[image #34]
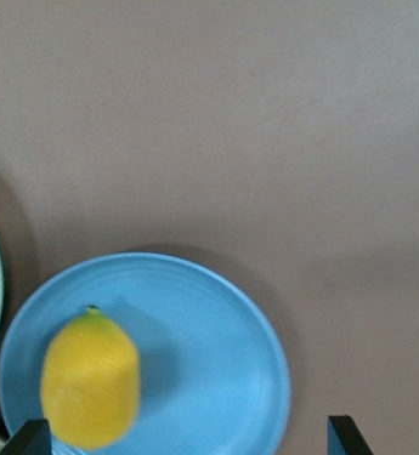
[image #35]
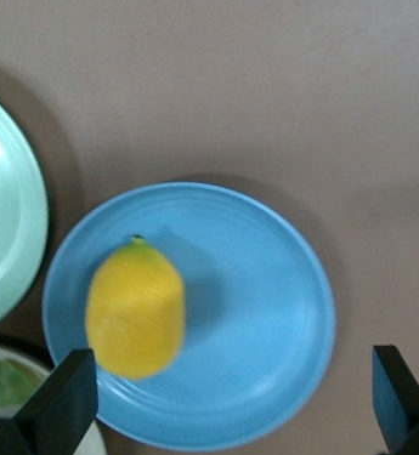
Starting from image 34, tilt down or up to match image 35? down
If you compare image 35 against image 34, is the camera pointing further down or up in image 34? up
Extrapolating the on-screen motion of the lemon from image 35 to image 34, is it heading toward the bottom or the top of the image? the bottom
